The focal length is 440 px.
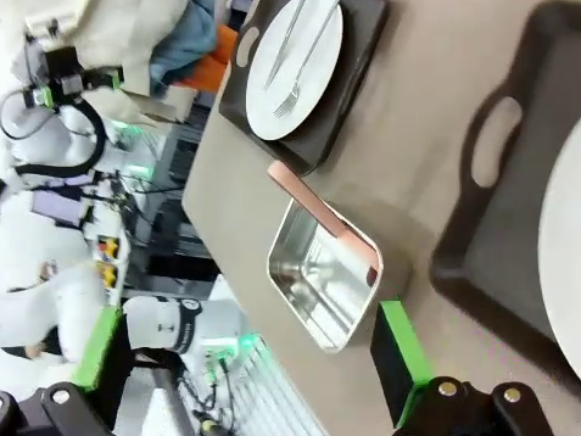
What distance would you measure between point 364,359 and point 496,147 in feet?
0.865

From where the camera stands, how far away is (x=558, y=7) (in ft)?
0.992

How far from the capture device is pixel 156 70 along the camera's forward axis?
4.504 ft

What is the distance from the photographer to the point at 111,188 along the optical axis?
2.481 meters

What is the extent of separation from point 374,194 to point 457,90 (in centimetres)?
15.3

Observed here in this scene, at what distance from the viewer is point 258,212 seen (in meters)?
0.720

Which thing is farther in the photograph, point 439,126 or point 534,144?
point 439,126

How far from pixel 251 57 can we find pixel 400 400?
0.834 meters

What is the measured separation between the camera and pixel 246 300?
0.704 meters

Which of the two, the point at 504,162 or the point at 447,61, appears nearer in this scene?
the point at 504,162

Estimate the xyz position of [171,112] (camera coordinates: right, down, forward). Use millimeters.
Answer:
(-412, -365, 1464)

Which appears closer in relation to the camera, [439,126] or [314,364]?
[439,126]

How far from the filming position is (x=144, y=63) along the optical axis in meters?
1.360

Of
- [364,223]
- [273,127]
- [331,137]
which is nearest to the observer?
[364,223]

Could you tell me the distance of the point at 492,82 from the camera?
39.0cm

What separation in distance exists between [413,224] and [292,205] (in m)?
0.157

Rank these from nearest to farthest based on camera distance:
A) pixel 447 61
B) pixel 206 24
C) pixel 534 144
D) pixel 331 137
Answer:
pixel 534 144
pixel 447 61
pixel 331 137
pixel 206 24

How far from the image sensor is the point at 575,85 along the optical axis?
12.28 inches

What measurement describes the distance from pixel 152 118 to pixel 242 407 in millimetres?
970

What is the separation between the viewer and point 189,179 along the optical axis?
1.016 meters

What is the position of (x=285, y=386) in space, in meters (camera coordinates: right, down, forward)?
(-0.006, 0.329, 0.820)

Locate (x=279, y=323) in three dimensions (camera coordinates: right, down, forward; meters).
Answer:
(-0.015, 0.150, 0.619)

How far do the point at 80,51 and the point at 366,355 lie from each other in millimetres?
1300
